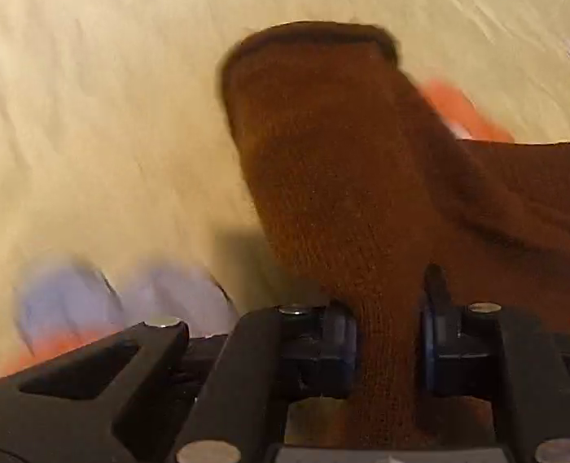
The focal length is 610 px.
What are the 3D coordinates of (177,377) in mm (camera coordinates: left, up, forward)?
(18, -24, 95)

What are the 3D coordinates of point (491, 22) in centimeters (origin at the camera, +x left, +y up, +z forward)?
(-16.6, 16.9, 45.5)

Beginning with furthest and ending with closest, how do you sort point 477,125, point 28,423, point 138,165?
point 477,125 → point 138,165 → point 28,423

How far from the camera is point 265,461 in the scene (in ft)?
0.22

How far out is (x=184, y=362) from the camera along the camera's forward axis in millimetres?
99

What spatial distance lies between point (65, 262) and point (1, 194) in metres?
0.04

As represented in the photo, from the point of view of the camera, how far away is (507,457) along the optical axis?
62 mm

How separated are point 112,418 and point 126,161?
0.17 m

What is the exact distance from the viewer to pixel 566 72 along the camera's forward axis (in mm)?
465

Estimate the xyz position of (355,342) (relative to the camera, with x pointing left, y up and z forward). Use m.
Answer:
(-0.012, -0.020, 0.109)

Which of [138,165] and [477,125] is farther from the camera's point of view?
[477,125]

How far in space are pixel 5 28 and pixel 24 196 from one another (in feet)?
0.29

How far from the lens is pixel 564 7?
1.865 feet

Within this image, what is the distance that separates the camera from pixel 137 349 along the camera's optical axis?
0.317ft

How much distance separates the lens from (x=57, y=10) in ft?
0.85

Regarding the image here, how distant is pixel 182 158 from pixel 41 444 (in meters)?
0.19

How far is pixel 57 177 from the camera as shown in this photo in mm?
214

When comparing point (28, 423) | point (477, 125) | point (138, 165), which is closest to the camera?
point (28, 423)

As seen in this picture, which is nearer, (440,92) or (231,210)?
(231,210)

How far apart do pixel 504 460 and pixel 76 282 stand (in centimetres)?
15.7

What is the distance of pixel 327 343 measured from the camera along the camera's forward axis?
10.6cm

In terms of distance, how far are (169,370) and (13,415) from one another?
0.093 ft
